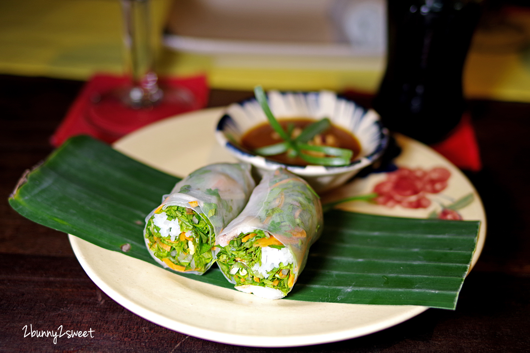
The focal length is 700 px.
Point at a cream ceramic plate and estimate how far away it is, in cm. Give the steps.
Location: (228, 303)
Edges: (72, 245), (473, 261)
Apparent size = sqrt((473 - 72)**2 + (261 - 245)**2) = 401 px
Real size ~ 21.5 cm
Depth = focal length * real size / apparent size = 700 * 21.5 / 401 = 37.5 cm
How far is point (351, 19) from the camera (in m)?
0.648
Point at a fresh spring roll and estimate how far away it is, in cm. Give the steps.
Location: (271, 236)
Edges: (244, 291), (299, 177)
Apparent size = sqrt((299 - 244)**2 + (291 - 177)**2) = 127 px
Real size ~ 6.8 cm
Depth = focal length * real size / apparent size = 700 * 6.8 / 127 = 37.5 cm
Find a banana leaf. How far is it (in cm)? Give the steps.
Location: (333, 260)
Edges: (18, 184), (464, 276)
Apparent size = sqrt((464 - 18)**2 + (276 - 184)**2) = 455 px
Real size ~ 27.1 cm
Depth = focal length * real size / apparent size = 700 * 27.1 / 455 = 41.7 cm
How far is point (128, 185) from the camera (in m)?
0.454
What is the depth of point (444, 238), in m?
0.415
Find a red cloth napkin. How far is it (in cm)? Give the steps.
Location: (115, 131)
Edges: (52, 136), (207, 87)
Apparent size = sqrt((207 - 52)**2 + (136 - 87)**2) = 163 px
Real size ~ 14.0 cm
Depth = focal length * real size / apparent size = 700 * 14.0 / 163 = 60.1 cm
